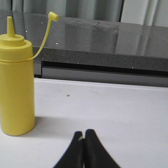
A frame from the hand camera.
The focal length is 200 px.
From the end effector fingertips to the seasoning bottle @ [14, 85] it is 22.9 centimetres.
